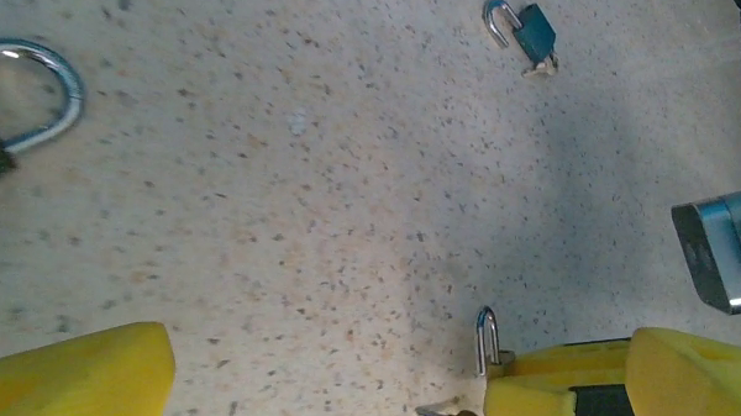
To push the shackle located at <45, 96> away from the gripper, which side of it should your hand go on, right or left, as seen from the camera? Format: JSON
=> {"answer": "right"}
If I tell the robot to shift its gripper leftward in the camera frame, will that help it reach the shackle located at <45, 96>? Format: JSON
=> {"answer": "yes"}
